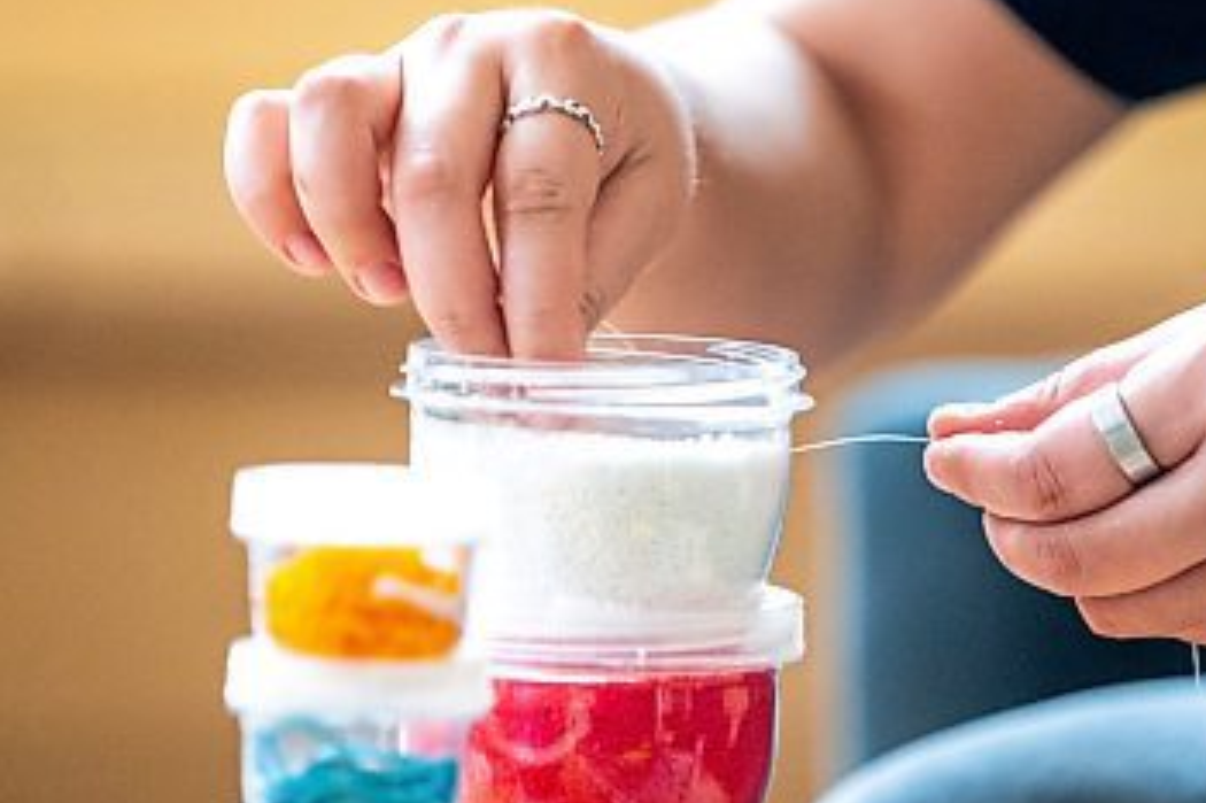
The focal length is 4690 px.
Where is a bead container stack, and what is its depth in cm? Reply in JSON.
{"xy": [353, 746], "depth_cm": 86.1}
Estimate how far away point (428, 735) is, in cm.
87.2
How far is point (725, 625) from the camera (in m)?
0.962
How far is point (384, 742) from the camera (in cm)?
86.4
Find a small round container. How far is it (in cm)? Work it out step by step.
Pixel: (611, 473)
Opposite edges: (418, 470), (787, 473)
Apparent size = √((787 - 418)² + (473 - 470)²) = 369 px
True size ≈ 7.4 cm
Distance = focal length × true size / apparent size = 4690 × 7.4 / 369 = 94.1 cm
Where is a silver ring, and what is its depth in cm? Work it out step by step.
Pixel: (556, 108)
Opposite edges: (511, 105), (604, 132)
Apparent size = √((604 - 511)² + (132 - 105)²) = 97 px
True size ≈ 2.1 cm
Distance = focal length × true size / apparent size = 4690 × 2.1 / 97 = 101.5 cm
